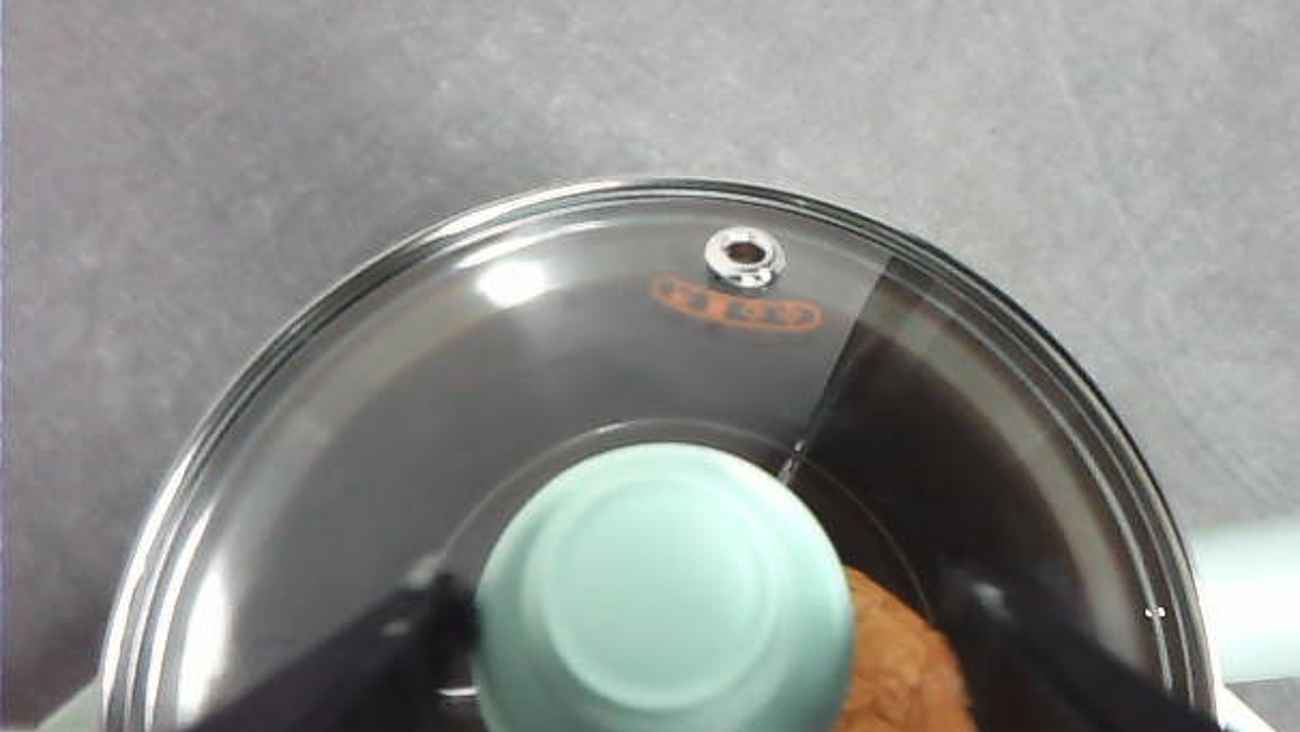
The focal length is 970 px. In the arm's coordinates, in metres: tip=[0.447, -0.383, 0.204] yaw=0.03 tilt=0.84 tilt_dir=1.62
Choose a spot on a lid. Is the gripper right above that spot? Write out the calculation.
Lid: pixel (560, 327)
Going straight down, the gripper lands at: (710, 600)
Error right in the picture ≈ -0.027 m
Error up in the picture ≈ 0.059 m
Picture right, in the arm's axes = (cos(yaw), sin(yaw)) = (cos(0.03), sin(0.03)) = (1.000, 0.030)
Picture up, in the arm's axes = (-sin(yaw), cos(yaw)) = (-0.030, 1.000)
Move = error right * picture right + error up * picture up = -0.027 * (1.000, 0.030) + 0.059 * (-0.030, 1.000) = (-0.029, 0.058) m
Goal = tip + move = (0.447, -0.383) + (-0.029, 0.058) = (0.418, -0.325) m
Length of the move = sqrt((-0.029)^2 + 0.058^2) = 0.065 m
Lined up (within 0.02 m)? 0.065 >= 0.02, so no
